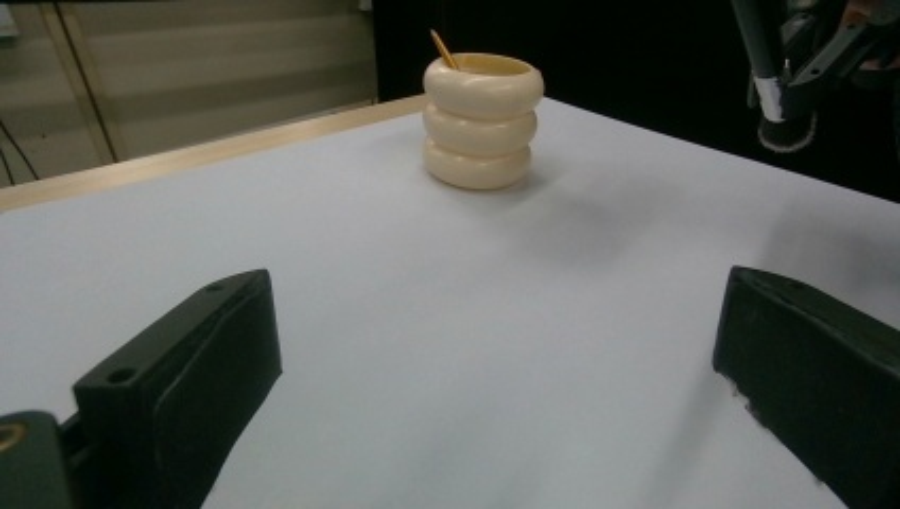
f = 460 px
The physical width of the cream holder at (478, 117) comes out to 97 mm.
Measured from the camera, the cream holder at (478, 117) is 373 mm away.
